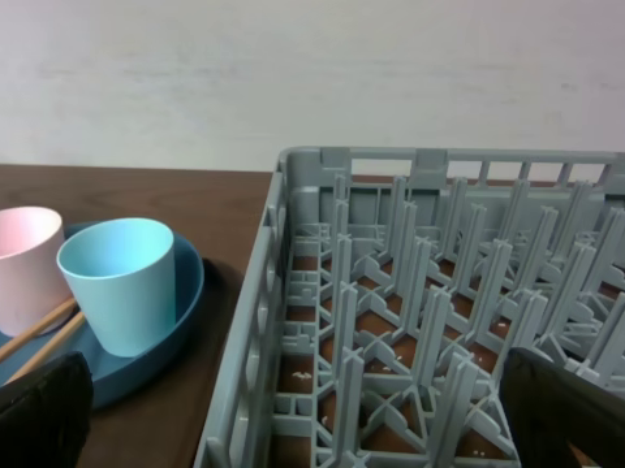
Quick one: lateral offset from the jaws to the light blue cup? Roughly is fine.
Best guess: 130 mm left.
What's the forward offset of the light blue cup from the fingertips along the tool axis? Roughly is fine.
206 mm ahead.
